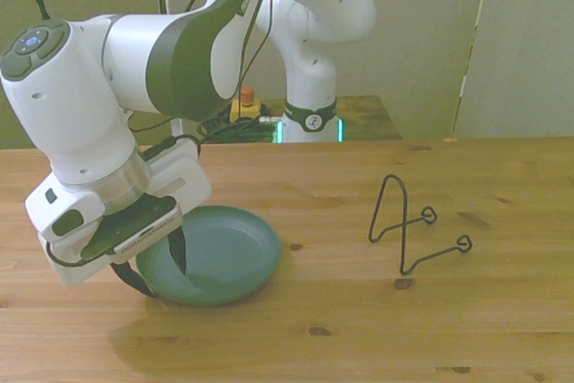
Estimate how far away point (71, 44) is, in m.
0.439
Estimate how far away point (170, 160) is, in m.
0.569
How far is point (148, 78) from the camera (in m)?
0.471
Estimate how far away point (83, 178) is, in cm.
49.5
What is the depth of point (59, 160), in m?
0.488
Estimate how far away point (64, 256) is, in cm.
55.1
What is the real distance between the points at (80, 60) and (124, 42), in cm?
5.5
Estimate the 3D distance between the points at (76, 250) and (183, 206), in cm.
12.9
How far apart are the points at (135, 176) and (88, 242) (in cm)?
9.6
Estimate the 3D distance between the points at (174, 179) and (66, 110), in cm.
17.0
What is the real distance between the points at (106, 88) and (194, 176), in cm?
16.0
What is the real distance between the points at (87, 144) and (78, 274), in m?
0.172
